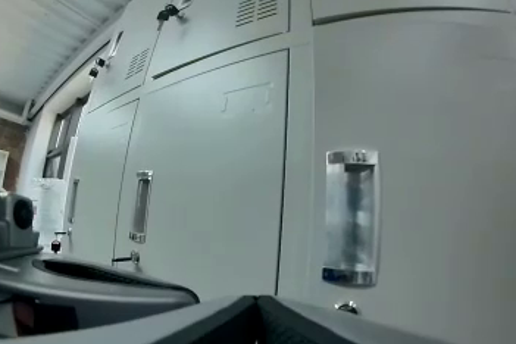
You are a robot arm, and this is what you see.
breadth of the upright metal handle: 5 cm
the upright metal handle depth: 18 cm
